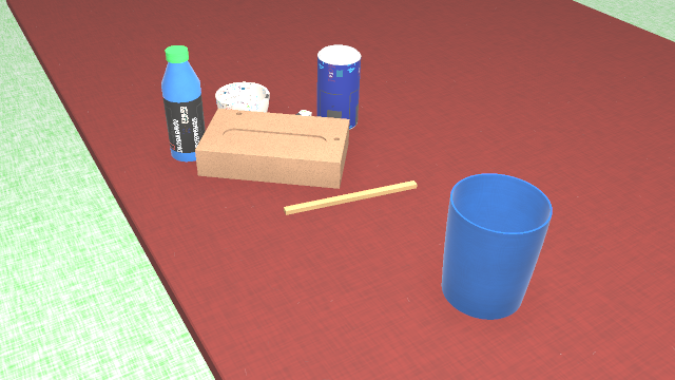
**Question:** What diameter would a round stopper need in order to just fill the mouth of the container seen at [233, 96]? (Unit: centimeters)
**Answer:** ~8cm

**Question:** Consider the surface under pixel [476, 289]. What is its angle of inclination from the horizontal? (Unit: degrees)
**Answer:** ~87 deg

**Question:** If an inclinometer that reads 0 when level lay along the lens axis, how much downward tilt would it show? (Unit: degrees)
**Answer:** ~36 deg

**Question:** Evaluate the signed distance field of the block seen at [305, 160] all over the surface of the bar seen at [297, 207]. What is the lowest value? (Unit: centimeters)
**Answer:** ~2cm

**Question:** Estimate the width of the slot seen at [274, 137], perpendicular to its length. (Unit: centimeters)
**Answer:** ~3cm

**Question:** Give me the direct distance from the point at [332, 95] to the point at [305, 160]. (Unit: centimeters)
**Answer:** ~15cm

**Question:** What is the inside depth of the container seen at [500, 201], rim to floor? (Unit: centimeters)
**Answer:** ~12cm

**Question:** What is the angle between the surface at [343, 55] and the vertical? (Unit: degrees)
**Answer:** ~89 deg

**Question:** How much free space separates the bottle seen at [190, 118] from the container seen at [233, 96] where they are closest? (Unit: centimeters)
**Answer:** ~7cm

